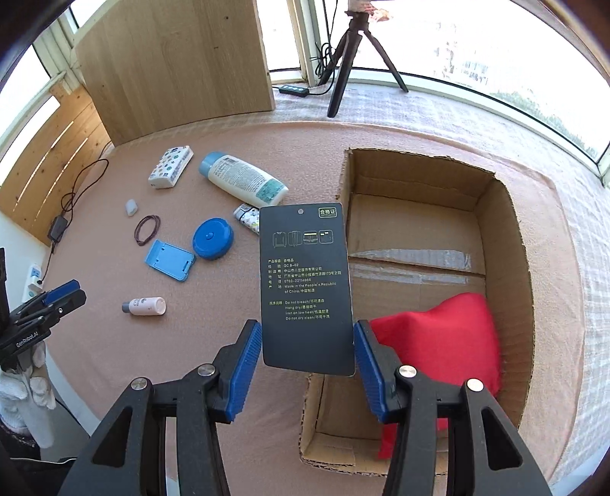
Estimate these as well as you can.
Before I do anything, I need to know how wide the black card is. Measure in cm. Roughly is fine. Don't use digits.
Five centimetres.
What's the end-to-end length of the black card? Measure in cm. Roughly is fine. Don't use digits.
Nine centimetres.
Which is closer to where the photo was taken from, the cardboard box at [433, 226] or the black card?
The black card.
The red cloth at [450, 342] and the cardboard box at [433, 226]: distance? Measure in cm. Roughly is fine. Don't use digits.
Thirteen centimetres.
